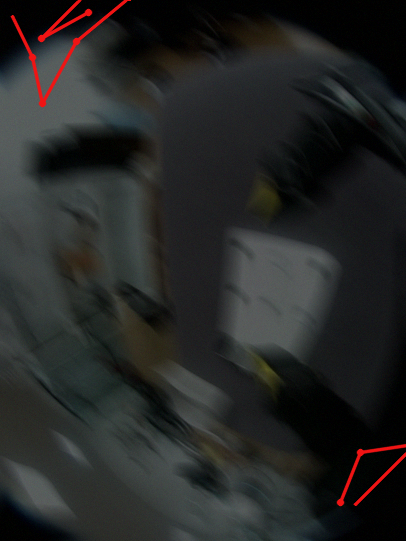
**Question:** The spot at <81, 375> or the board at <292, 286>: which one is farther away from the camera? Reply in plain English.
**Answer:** The spot at <81, 375> is farther.

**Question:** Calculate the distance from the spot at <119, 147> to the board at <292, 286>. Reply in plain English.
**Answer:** Best guess: 1.551 meters.

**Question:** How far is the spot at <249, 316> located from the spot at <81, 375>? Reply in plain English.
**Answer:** Somewhere around 4.326 meters.

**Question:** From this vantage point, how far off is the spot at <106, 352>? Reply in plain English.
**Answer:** Roughly 3.532 meters.

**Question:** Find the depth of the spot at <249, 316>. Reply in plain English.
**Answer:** That's 0.314 meters.

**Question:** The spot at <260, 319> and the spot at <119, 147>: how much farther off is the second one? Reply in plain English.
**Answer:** Depth difference is 0.740 meters.

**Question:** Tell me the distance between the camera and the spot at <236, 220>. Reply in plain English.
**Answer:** I'd say 0.271 meters.

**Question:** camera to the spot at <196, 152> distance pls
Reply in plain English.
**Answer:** About 0.260 meters.

